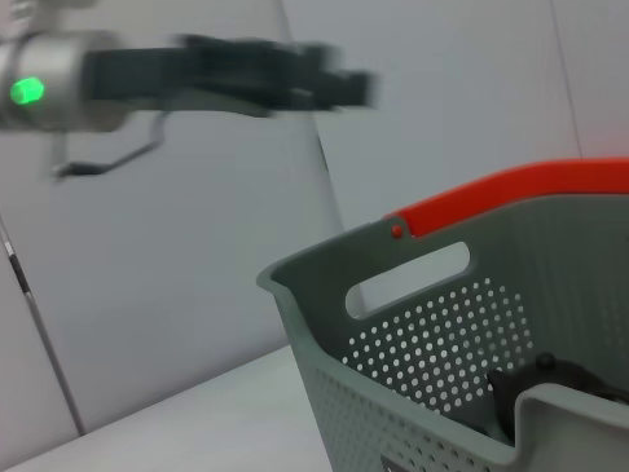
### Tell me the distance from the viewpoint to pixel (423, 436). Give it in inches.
14.6 inches

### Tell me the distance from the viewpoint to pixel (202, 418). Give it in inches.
32.3 inches

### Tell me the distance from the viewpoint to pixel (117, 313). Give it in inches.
35.0 inches

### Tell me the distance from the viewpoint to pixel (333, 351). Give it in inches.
22.5 inches

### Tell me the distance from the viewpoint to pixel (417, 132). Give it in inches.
30.5 inches

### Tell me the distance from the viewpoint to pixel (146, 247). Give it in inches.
35.1 inches

